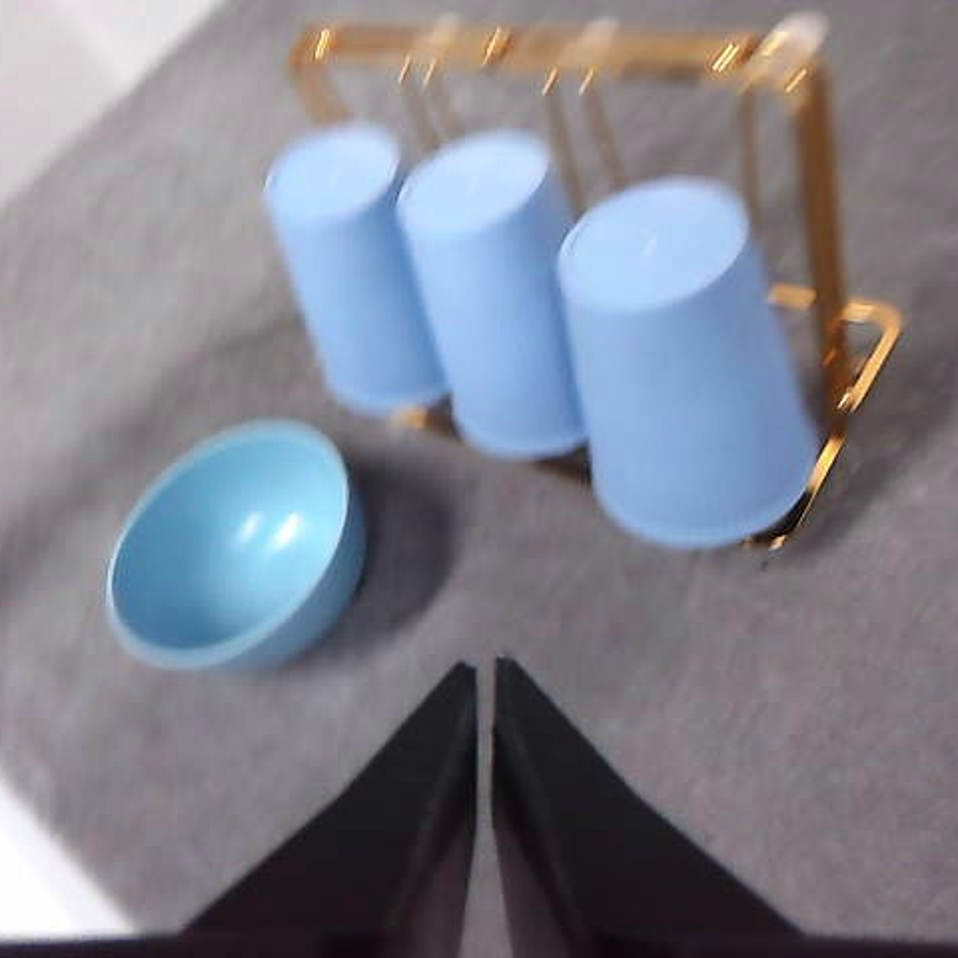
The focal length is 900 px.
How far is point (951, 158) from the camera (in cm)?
42.9
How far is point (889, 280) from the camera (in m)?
0.404
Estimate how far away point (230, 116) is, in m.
0.742
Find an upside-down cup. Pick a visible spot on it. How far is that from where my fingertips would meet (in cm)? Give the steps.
Where the fingertips would meet: at (488, 692), depth ≈ 12.3 cm
Upside-down cup: at (685, 360), depth ≈ 26.5 cm
Forward = object depth − fingertip depth = 26.5 − 12.3 = 14.2 cm
Right of the fingertips ≈ 5.9 cm
Down from the fingertips ≈ -6.4 cm
Total distance = √(forward² + right² + down²) = √(14.2² + 5.9² + (-6.4)²) = 16.7 cm
